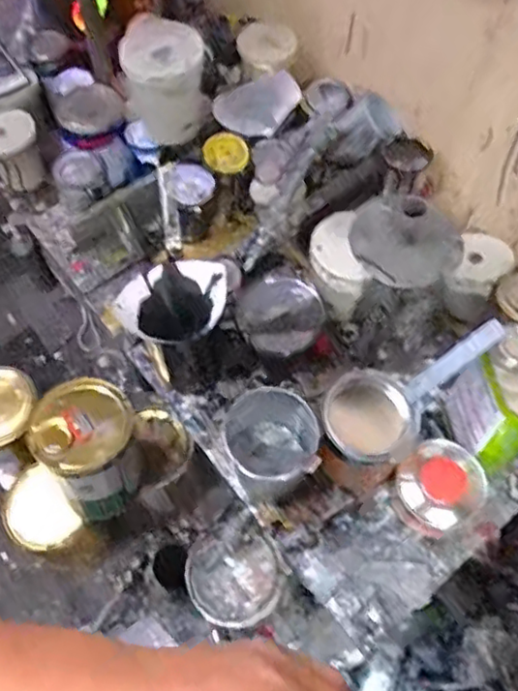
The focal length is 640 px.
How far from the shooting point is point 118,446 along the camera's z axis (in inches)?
40.56

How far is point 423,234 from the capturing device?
0.638 meters

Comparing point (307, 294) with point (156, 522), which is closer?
point (307, 294)

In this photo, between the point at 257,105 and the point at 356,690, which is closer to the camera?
the point at 257,105

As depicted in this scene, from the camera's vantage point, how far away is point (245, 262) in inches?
34.83

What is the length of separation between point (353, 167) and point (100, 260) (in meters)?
0.412

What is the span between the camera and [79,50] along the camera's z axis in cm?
108.6

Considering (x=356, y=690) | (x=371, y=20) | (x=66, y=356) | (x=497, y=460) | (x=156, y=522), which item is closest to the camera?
(x=497, y=460)

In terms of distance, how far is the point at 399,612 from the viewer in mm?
757

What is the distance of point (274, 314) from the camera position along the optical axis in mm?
834

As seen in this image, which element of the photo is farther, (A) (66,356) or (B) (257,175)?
(A) (66,356)

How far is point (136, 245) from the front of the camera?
0.966 m

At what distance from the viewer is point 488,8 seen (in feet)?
2.427

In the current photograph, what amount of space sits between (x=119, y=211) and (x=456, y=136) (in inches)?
19.76

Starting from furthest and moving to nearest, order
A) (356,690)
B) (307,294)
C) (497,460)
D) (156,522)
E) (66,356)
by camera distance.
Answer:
(66,356) → (156,522) → (356,690) → (307,294) → (497,460)

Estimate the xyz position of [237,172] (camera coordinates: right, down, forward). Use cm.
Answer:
(-3.3, -26.5, 96.5)

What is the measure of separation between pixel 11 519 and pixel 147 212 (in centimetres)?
59.9

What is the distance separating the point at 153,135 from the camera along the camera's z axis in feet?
3.079

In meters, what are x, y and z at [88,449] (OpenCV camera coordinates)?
(-0.273, 0.167, 1.021)

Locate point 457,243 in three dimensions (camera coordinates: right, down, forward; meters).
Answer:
(0.198, -0.102, 0.634)

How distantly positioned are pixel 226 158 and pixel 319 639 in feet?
2.730

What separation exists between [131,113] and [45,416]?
1.666 feet

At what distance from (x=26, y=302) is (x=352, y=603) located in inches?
47.62
